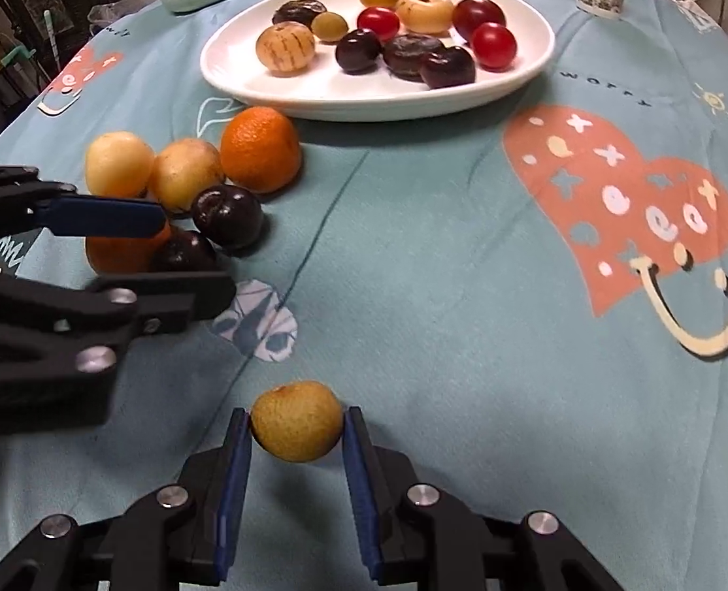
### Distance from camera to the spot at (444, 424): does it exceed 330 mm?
No.

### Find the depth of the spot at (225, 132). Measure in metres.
Approximately 0.180 m.

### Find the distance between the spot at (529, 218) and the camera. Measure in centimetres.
Approximately 17.5 cm.

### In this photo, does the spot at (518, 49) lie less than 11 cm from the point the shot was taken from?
No.

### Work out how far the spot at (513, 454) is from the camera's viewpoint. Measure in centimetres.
Approximately 12.8 cm.

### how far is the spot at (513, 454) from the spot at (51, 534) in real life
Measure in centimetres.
Approximately 13.8 cm.

